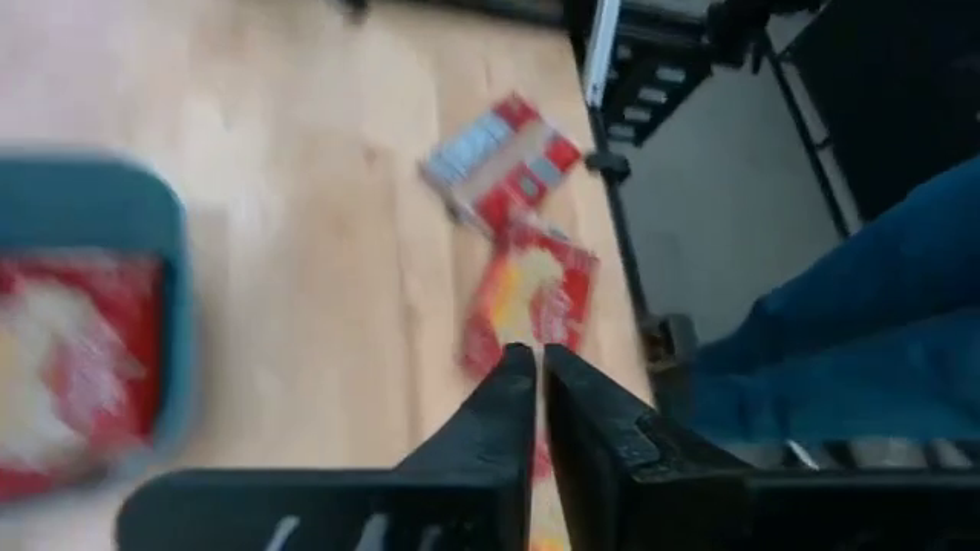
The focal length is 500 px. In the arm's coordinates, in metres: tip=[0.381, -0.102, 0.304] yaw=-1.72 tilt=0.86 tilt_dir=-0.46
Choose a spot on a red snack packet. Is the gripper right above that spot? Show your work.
Red snack packet: at (80, 303)
Spot straight below the gripper: (373, 479)
Gap right in the picture ≈ -0.199 m
Gap up in the picture ≈ 0.094 m
Picture right, in the arm's axes = (cos(yaw), sin(yaw)) = (cos(-1.72), sin(-1.72)) = (-0.149, -0.989)
Picture up, in the arm's axes = (-sin(yaw), cos(yaw)) = (0.989, -0.149)
Move = gap right × picture right + gap up × picture up = -0.199 × (-0.149, -0.989) + 0.094 × (0.989, -0.149) = (0.123, 0.183) m
Target = tip + move = (0.381, -0.102) + (0.123, 0.183) = (0.504, 0.081) m
Length of the move = √(0.123² + 0.183²) = 0.220 m
Lined up (within 0.02 m)? 0.220 ≥ 0.02, so no
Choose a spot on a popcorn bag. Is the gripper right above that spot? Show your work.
Popcorn bag: at (495, 169)
Spot straight below the gripper: (373, 479)
Gap right in the picture ≈ 0.088 m
Gap up in the picture ≈ 0.291 m
Picture right, in the arm's axes = (cos(yaw), sin(yaw)) = (cos(-1.72), sin(-1.72)) = (-0.149, -0.989)
Picture up, in the arm's axes = (-sin(yaw), cos(yaw)) = (0.989, -0.149)
Move = gap right × picture right + gap up × picture up = 0.088 × (-0.149, -0.989) + 0.291 × (0.989, -0.149) = (0.275, -0.130) m
Target = tip + move = (0.381, -0.102) + (0.275, -0.130) = (0.656, -0.232) m
Length of the move = √(0.275² + (-0.130)²) = 0.304 m
Lined up (within 0.02 m)? 0.304 ≥ 0.02, so no
